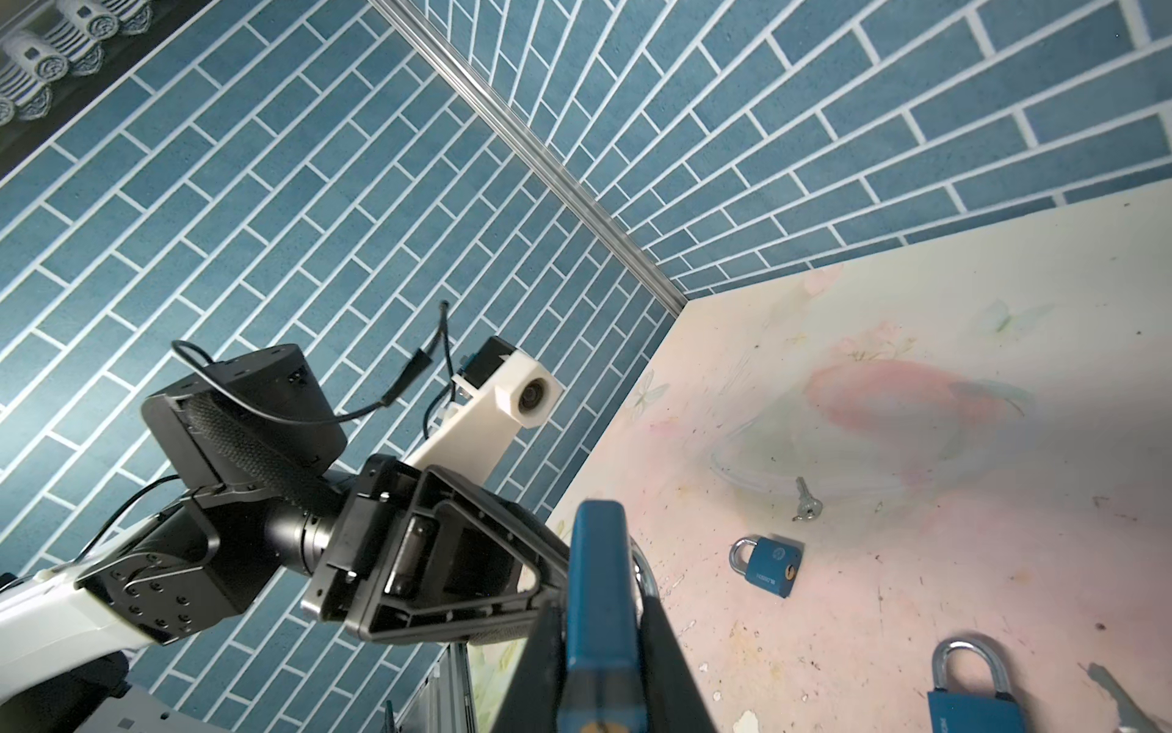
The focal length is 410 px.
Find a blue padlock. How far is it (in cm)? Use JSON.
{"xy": [775, 558], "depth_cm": 33.4}
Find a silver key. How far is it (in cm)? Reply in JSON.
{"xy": [807, 505], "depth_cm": 35.4}
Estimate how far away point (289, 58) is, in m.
0.613
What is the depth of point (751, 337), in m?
0.574
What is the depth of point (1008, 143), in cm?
34.0
